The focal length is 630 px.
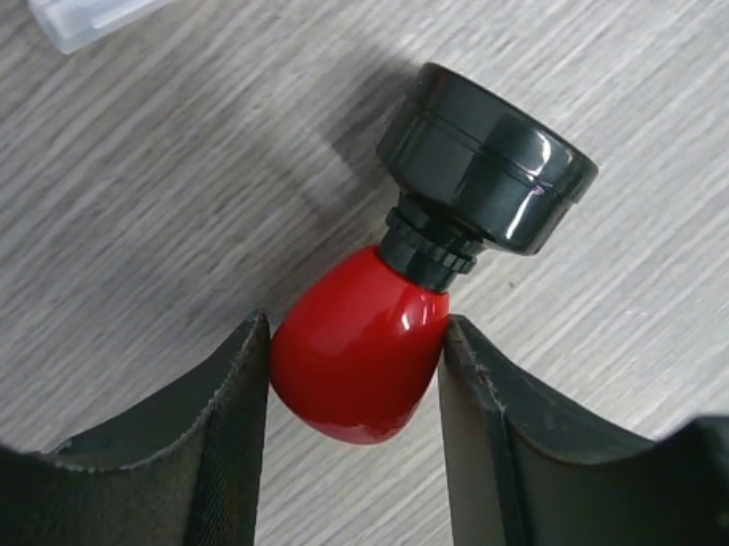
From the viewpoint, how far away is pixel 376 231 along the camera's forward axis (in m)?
0.15

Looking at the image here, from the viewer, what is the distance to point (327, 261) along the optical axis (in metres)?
0.15

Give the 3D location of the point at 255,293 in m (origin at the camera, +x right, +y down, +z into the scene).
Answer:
(-0.026, 0.005, 0.150)

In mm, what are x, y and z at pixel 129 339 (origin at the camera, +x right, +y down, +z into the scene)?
(-55, 16, 148)

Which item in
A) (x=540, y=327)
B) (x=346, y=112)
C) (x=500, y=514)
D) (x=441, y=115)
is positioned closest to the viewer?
(x=500, y=514)

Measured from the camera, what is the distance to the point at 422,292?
0.13m

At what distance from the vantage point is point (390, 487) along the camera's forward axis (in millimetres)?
181

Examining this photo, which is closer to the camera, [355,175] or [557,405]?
[557,405]

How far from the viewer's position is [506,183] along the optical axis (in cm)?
11.3

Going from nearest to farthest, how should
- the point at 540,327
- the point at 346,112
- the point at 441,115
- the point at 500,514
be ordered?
the point at 500,514 → the point at 441,115 → the point at 346,112 → the point at 540,327

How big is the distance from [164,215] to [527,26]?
0.304 feet

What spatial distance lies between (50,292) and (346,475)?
9.1 cm

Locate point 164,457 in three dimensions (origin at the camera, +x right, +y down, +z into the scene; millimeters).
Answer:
(-22, 20, 68)

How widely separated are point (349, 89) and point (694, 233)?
0.344 feet

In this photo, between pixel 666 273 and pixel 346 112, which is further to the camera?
pixel 666 273

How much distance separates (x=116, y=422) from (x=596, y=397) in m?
0.14

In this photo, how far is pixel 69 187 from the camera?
5.22 inches

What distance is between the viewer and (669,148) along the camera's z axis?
159mm

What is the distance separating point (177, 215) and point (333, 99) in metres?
0.04

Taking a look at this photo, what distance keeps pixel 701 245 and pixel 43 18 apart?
170mm

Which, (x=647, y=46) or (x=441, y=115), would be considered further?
(x=647, y=46)

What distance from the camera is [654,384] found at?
0.19 meters

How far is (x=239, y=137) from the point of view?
0.447ft
